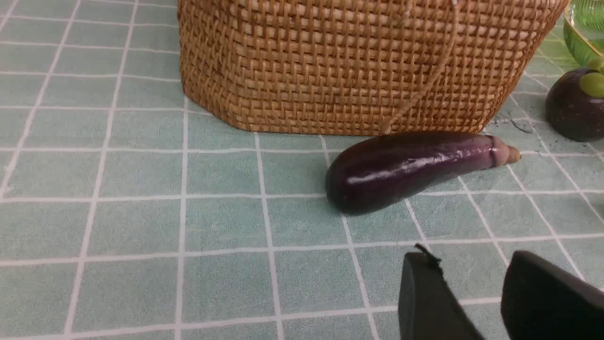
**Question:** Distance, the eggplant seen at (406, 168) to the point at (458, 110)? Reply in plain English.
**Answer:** Measured in 3D, the distance from the eggplant seen at (406, 168) to the point at (458, 110) is 79 mm.

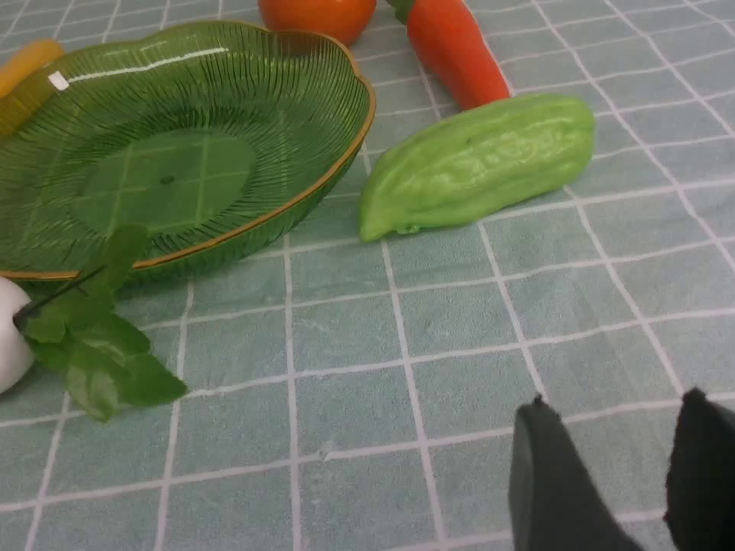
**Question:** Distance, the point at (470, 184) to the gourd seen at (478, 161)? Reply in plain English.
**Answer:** Measured in 3D, the distance from the point at (470, 184) to the gourd seen at (478, 161) is 11 mm.

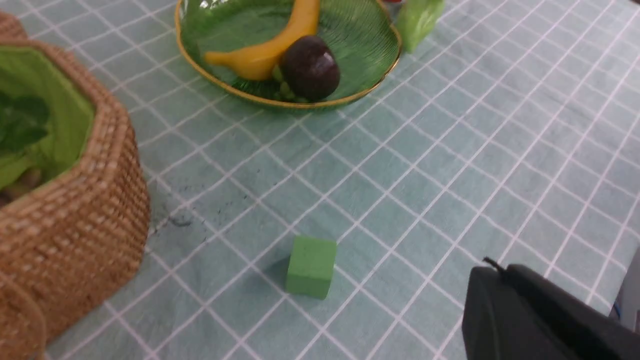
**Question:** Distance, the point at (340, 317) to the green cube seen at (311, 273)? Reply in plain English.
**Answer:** Measured in 3D, the distance from the point at (340, 317) to the green cube seen at (311, 273) is 50 mm.

